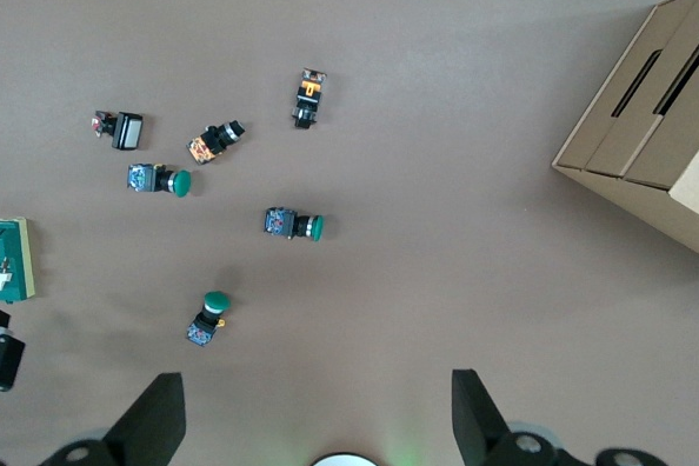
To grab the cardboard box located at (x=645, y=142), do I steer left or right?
right
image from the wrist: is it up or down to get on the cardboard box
up
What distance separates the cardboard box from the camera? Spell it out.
forty-six centimetres
